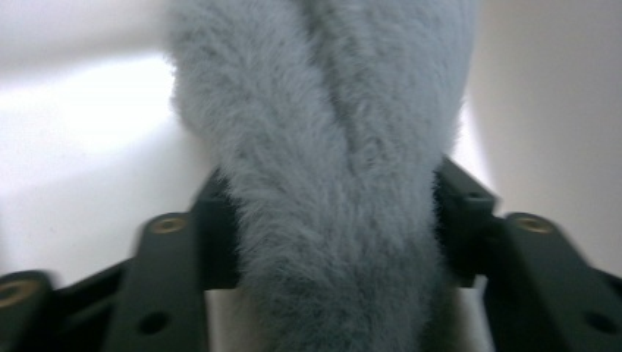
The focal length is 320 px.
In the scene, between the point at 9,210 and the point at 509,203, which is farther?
the point at 509,203

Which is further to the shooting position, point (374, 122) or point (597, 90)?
point (597, 90)

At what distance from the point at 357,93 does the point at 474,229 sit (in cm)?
4.5

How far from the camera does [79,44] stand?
123 mm

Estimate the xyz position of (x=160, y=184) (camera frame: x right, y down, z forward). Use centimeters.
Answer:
(-5.9, 0.3, 12.5)

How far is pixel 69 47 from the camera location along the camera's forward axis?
122 millimetres

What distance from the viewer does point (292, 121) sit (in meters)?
0.079

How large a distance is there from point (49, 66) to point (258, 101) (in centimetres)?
9.8

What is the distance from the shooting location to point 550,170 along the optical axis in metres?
0.188

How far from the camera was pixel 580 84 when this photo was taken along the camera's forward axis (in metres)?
0.202

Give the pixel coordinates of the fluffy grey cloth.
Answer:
(323, 176)

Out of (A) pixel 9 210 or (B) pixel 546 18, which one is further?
(B) pixel 546 18

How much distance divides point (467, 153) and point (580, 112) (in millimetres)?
94

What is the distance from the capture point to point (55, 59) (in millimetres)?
120

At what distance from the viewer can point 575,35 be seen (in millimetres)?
205

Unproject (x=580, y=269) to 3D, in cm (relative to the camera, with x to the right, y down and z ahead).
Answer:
(5.1, 1.8, 6.0)

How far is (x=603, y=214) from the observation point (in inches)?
7.77

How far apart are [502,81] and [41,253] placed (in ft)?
0.767
